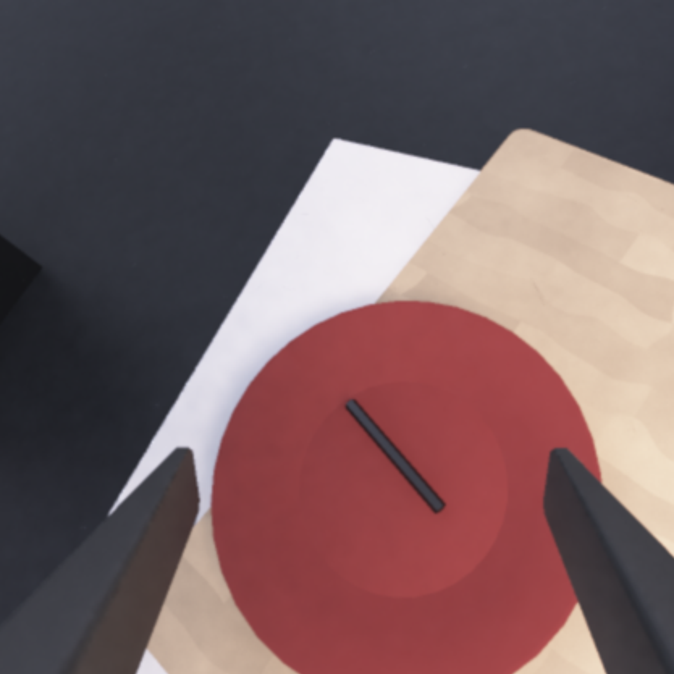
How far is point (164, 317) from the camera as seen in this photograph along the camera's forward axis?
156.2 cm

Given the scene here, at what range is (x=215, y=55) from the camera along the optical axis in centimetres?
199.1

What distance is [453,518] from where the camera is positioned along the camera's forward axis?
298 mm

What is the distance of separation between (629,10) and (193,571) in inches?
76.76

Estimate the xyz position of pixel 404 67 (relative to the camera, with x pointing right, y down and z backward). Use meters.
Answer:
(0.212, -0.843, -1.748)

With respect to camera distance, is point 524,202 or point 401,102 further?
point 401,102

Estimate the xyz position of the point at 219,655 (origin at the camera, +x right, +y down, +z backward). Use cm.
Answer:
(-6.0, 16.2, -30.3)

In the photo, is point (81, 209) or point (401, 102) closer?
point (401, 102)

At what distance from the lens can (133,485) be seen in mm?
358

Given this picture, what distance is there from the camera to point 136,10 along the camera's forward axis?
7.306 feet

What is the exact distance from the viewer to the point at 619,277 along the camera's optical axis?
0.33m

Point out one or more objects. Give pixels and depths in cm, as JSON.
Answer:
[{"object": "plate", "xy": [362, 527], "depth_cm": 30.7}]

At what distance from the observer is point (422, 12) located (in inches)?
72.29

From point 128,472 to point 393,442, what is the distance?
4.008ft

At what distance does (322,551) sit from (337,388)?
0.09 metres

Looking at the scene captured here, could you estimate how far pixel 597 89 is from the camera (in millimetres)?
1534

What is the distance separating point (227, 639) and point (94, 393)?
133.4cm
